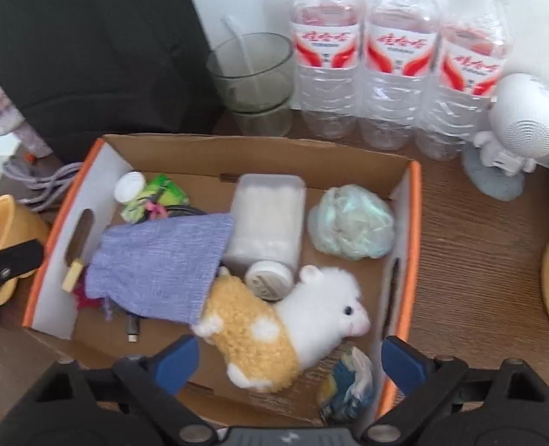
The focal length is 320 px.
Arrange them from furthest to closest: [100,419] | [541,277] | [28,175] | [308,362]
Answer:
[28,175] > [541,277] > [308,362] > [100,419]

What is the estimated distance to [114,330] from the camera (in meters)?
0.29

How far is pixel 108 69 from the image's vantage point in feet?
0.78

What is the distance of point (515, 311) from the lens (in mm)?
241

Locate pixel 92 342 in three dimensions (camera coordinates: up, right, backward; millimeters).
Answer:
(-123, -203, -293)

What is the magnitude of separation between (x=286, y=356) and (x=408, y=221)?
137 millimetres

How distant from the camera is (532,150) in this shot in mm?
230

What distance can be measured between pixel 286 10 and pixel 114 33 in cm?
16.5

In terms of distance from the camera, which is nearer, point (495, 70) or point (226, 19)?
point (495, 70)

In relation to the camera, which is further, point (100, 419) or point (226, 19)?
point (226, 19)

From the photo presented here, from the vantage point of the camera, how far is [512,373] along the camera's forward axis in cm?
6.4

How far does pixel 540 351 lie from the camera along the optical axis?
21.7 centimetres

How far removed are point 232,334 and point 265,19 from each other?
30.4 cm

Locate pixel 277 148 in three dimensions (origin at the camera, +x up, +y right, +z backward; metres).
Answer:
(0.068, 0.002, -0.285)

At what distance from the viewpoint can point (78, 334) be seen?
0.982ft

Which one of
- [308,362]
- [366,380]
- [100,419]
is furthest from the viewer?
[308,362]

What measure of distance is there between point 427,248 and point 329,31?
219mm

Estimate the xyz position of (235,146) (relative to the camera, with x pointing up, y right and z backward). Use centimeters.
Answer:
(7.3, -3.7, -29.5)

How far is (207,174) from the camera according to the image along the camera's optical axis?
1.166 feet

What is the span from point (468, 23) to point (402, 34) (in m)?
0.06

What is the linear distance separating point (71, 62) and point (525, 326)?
51.3 centimetres

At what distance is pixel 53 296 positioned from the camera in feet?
0.90

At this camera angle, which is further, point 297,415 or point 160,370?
point 297,415
